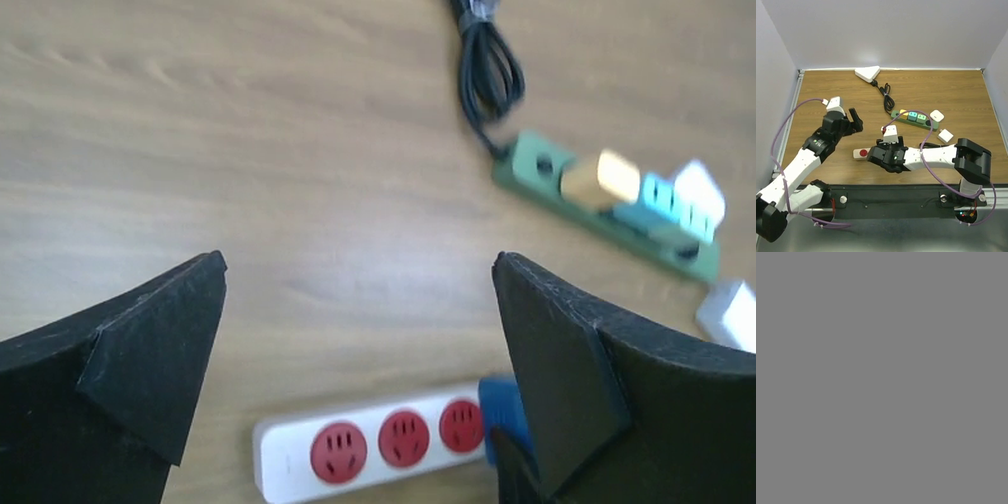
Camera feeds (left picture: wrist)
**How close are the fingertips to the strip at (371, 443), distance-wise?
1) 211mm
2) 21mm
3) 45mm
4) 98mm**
1)

